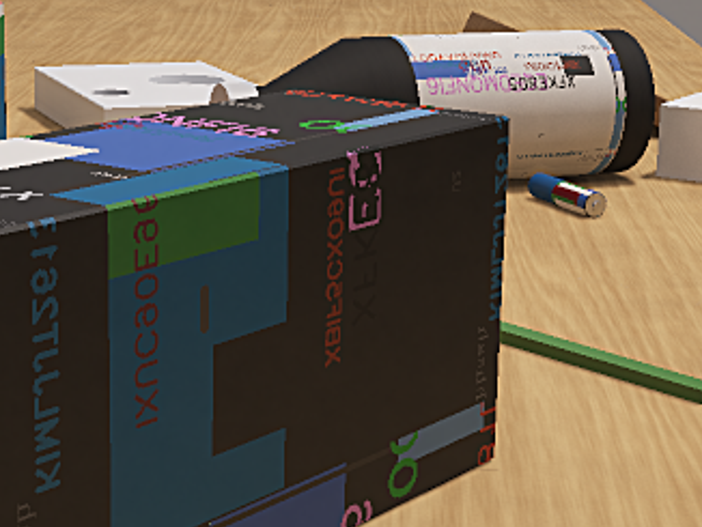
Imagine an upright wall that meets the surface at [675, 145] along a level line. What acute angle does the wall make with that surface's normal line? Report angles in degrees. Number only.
90
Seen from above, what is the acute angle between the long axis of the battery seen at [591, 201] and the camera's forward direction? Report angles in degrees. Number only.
26
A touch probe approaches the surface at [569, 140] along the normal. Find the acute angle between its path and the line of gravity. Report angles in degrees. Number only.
69
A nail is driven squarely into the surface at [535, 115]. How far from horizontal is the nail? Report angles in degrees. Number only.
2
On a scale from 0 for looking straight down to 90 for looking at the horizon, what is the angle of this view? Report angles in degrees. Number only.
77
